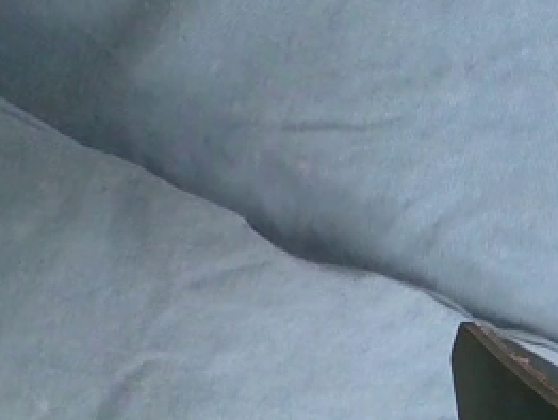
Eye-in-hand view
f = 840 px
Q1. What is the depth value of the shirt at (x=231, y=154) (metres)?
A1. 0.189 metres

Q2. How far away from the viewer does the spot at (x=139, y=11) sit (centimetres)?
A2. 16.9 centimetres

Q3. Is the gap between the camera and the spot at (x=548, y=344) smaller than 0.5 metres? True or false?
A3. True

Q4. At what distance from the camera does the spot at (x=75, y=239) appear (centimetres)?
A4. 16.7 centimetres

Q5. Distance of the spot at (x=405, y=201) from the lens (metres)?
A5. 0.220 metres

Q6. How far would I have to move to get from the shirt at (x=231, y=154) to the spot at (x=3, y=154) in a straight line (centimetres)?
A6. 5.7 centimetres

